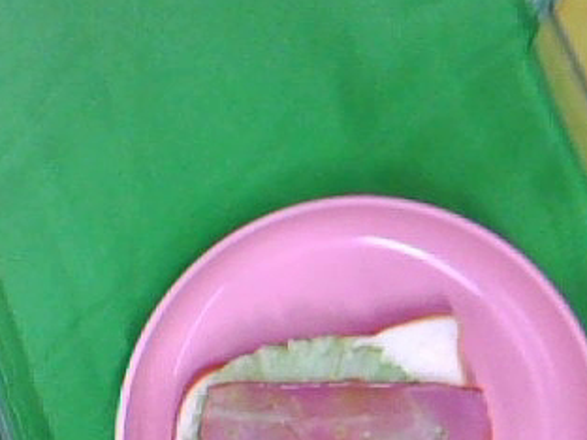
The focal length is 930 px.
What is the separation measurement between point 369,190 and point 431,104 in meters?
0.053

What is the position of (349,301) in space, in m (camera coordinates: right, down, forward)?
(0.025, 0.038, 0.424)

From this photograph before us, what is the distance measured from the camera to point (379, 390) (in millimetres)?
393

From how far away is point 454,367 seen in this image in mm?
406

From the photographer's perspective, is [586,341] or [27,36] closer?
[586,341]

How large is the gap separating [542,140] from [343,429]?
173mm

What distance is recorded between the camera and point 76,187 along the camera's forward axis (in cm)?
43.7

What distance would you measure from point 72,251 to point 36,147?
0.053 m

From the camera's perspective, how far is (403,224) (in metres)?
0.415

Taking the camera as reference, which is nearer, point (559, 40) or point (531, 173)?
point (559, 40)

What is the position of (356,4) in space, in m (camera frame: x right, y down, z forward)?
(0.031, -0.105, 0.461)

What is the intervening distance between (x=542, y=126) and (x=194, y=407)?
0.700 feet

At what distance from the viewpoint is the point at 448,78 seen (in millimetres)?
456

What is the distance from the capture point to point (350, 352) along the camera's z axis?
0.401m

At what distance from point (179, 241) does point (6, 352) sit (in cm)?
9.3

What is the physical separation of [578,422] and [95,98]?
267 millimetres

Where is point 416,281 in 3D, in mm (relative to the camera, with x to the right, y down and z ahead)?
(56, 28, 424)

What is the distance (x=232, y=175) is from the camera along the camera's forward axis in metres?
0.441

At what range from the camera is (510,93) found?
456 millimetres

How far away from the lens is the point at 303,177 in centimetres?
44.3

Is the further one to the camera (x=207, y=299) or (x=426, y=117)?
(x=426, y=117)
